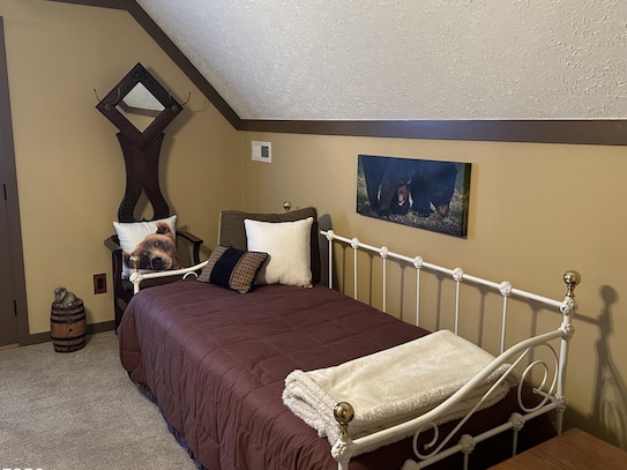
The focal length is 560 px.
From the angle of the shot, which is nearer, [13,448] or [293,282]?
[13,448]

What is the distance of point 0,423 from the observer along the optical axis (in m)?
2.63

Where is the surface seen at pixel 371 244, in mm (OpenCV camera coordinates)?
(307, 49, 2987)

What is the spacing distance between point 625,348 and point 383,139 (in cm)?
140

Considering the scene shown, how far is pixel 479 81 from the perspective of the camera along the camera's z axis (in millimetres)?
2107

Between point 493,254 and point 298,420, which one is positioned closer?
point 298,420

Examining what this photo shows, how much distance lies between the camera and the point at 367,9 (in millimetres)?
2170

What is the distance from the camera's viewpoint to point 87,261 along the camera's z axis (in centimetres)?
367

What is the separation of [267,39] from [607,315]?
2008mm

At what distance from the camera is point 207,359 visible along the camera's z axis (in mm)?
2199

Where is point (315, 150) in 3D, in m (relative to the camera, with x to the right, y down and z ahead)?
(0.01, -0.50, 3.30)

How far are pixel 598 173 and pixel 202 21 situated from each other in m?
2.25

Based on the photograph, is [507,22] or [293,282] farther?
[293,282]

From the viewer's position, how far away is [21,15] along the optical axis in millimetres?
3211

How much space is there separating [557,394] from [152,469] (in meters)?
1.61

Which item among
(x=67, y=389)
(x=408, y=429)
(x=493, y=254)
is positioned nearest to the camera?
(x=408, y=429)

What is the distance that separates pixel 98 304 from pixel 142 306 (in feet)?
3.60

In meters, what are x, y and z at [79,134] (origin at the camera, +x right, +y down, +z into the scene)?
(-1.50, -0.64, 3.50)

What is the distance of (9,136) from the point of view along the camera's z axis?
10.8 feet

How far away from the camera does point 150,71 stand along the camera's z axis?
3670 millimetres

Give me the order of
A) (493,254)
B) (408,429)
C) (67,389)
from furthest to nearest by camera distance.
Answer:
(67,389) > (493,254) > (408,429)

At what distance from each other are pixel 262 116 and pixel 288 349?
1.99 meters

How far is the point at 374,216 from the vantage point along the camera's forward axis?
9.50 feet
